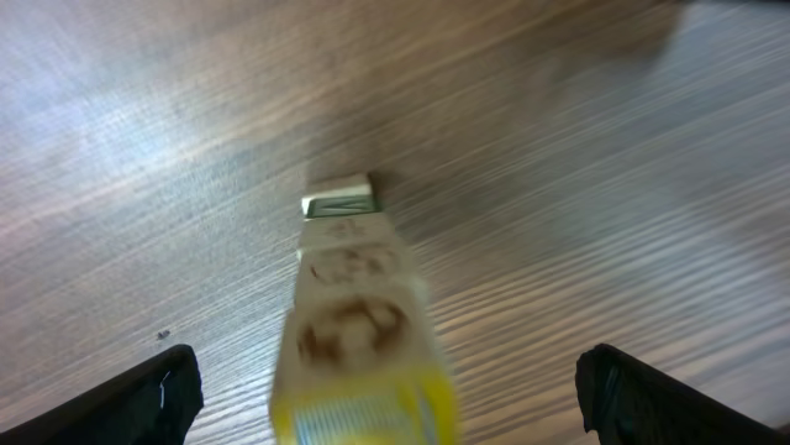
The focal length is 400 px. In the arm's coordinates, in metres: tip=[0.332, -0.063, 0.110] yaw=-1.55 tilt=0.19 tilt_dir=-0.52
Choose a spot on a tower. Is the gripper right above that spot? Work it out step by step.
Tower: at (359, 310)
Where the gripper would land: (371, 218)
Offset right in the image ≈ -0.008 m
Offset up in the image ≈ 0.019 m (measured parallel to the ground, though from here the point appears below the landing spot)
Image right, in the arm's axes = (cos(yaw), sin(yaw)) = (cos(-1.55), sin(-1.55)) = (0.021, -1.000)
Image up, in the arm's axes = (-sin(yaw), cos(yaw)) = (1.000, 0.021)
Move = offset right * image right + offset up * image up = -0.008 * (0.021, -1.000) + 0.019 * (1.000, 0.021) = (0.019, 0.008) m
Target = tip + move = (0.332, -0.063) + (0.019, 0.008) = (0.351, -0.055) m
Distance to move = sqrt(0.019^2 + 0.008^2) = 0.021 m
Lined up (within 0.02 m)? 0.021 >= 0.02, so no
